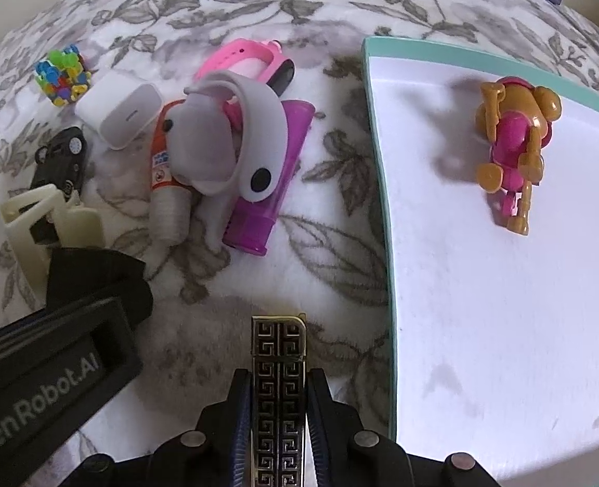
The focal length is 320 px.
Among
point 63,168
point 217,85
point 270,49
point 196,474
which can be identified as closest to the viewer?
point 196,474

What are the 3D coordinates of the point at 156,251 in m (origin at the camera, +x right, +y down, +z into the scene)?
(-0.068, 0.002, 0.142)

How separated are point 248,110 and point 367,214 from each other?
0.067 m

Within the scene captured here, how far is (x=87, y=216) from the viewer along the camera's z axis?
0.415 feet

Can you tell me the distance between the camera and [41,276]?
10.8 centimetres

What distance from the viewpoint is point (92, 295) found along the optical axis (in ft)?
0.329

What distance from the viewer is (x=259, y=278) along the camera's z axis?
0.440 feet

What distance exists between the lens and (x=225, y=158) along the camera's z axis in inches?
5.43

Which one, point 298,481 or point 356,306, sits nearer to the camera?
point 298,481

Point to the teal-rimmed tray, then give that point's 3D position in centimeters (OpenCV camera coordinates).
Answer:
(460, 274), at (7.0, 1.1, 12.6)

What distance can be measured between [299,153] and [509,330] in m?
0.125

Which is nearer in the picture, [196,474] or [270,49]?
[196,474]

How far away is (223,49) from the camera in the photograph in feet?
0.536

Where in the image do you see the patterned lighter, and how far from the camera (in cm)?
(278, 412), 10.3 cm

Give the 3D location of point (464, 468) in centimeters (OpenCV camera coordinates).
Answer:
(4.3, 5.3, 5.7)

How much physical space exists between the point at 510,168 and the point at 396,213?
5.7cm

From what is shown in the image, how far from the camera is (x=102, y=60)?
0.662 ft

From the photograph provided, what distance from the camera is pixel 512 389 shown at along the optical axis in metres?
0.108

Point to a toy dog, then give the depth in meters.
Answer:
(515, 146), 0.108 meters

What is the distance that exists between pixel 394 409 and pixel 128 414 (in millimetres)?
118
